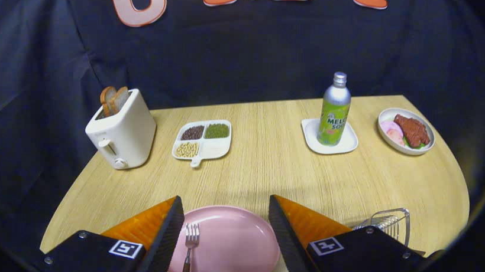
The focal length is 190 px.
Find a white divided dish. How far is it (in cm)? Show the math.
Position in the image: (202, 139)
Edge pixels: (173, 145), (231, 142)
Size in the image = sqrt((231 - 173)^2 + (145 - 142)^2) = 58 px
True size: about 16.2 cm
Distance = focal length * true size / size in the image = 190 * 16.2 / 58 = 53.1 cm
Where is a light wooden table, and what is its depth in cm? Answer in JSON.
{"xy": [267, 173], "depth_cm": 39.7}
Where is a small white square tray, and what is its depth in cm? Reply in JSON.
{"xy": [348, 140], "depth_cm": 41.1}
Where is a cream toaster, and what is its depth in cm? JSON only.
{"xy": [122, 135], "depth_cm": 42.1}
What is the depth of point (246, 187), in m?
0.377
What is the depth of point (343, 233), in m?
0.068
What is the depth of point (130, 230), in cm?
8.7
